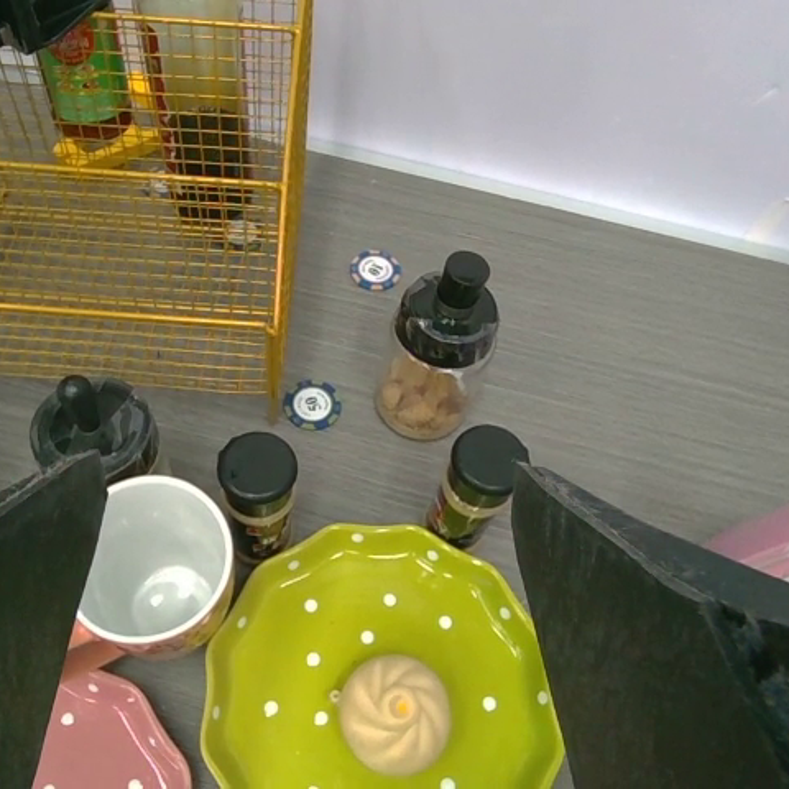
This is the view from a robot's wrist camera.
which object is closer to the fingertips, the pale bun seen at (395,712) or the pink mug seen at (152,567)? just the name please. pale bun
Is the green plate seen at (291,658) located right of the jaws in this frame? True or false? false
